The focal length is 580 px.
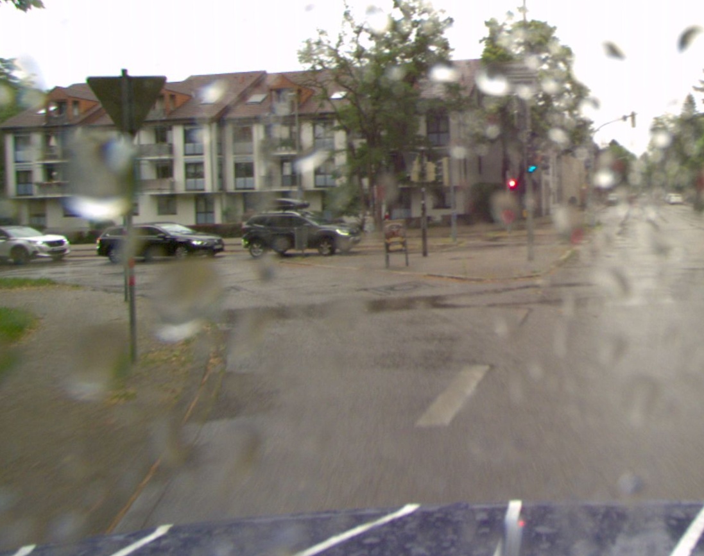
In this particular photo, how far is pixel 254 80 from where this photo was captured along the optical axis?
51.1 metres

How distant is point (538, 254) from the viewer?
17.1 metres

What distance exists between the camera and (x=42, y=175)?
54828 millimetres

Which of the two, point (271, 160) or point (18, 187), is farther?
point (18, 187)

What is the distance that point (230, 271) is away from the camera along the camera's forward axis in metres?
19.9

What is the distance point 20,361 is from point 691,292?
9630 millimetres

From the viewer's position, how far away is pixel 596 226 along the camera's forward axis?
2788 cm

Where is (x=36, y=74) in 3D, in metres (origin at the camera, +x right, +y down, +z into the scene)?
(-31.31, -21.72, 70.53)

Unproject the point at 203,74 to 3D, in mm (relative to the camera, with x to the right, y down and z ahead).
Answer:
(-12144, -17908, 54833)

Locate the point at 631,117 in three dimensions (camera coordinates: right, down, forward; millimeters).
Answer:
(14142, -8117, 26763)

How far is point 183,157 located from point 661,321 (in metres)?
45.9

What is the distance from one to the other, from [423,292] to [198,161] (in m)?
39.9

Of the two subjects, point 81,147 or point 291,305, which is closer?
point 291,305

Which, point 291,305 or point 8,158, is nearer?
point 291,305

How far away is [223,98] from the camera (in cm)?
4908

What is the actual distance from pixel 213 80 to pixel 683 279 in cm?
4945

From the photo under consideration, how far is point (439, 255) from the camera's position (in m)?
19.7

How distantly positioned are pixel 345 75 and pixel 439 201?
12349mm

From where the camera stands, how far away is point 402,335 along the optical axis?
27.0 feet

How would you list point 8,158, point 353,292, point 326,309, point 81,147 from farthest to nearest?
point 8,158
point 81,147
point 353,292
point 326,309

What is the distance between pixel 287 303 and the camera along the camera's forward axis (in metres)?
12.4

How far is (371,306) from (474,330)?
3.15 meters

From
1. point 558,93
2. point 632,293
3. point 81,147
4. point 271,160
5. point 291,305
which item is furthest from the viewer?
point 81,147
